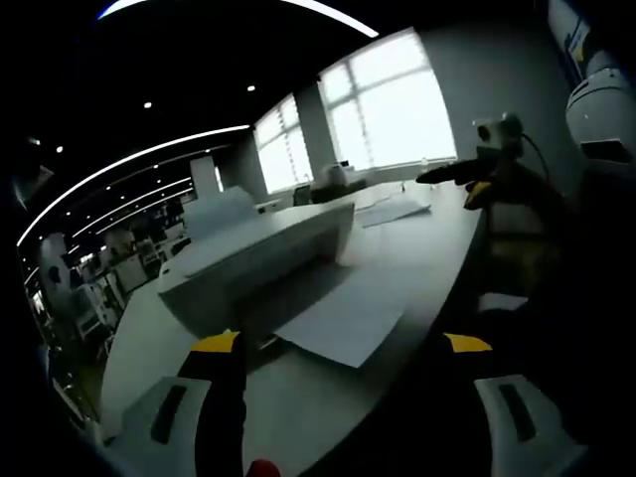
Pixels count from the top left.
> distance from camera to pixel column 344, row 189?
263.5 cm
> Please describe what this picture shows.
The picture shows a dim indoor room viewed past a gripper with yellow-marked fingers, with a white printer-like machine and sheets of paper on a pale tabletop, and bright windows behind.
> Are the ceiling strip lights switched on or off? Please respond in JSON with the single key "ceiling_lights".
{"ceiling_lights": "on"}
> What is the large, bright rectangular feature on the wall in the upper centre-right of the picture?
A window
